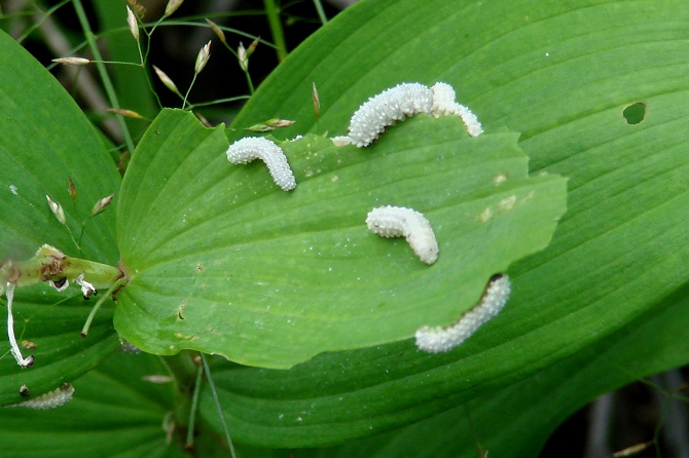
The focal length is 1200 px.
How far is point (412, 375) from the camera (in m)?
0.18
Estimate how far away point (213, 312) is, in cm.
15.8
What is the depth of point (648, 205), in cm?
17.2
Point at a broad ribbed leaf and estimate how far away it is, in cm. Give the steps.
Location: (317, 238)
Endpoints: (122, 262), (559, 207)
Span in pixels = √((559 - 122)² + (262 - 207)²) = 440 px
Real span ≈ 5.8 cm
Distance from the camera = focal length · real span / span in pixels = 1200 · 5.8 / 440 = 15.8 cm
